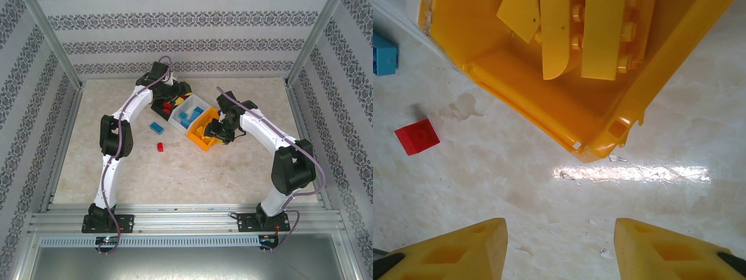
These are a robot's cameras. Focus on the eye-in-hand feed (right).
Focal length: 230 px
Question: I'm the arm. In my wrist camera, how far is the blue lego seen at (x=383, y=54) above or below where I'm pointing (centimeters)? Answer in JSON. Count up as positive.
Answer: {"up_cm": 5.3}

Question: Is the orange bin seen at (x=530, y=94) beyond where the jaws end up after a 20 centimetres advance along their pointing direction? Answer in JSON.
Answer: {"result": false}

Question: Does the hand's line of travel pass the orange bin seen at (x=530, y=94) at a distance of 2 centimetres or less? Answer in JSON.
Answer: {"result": false}

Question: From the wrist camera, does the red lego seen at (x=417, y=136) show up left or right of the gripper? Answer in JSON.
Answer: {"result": "left"}

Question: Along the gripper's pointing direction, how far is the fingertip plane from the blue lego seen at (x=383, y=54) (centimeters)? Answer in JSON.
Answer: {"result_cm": 17.8}

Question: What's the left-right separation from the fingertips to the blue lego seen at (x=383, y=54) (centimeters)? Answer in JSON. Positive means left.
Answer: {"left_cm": 17.8}

